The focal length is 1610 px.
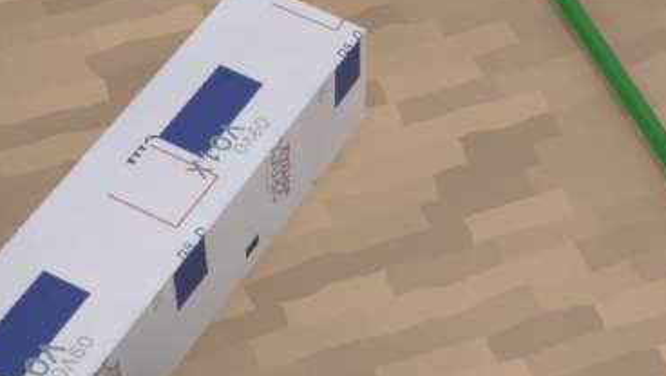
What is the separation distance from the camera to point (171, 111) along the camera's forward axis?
444 mm

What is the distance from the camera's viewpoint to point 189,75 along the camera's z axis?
17.79 inches

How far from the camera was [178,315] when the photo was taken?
425 millimetres

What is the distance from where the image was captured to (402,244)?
18.32 inches

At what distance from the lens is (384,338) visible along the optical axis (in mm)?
445

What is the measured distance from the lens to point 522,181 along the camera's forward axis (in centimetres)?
48.0

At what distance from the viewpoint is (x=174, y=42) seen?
20.28 inches

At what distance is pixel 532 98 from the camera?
501 millimetres

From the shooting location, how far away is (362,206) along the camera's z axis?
474 mm
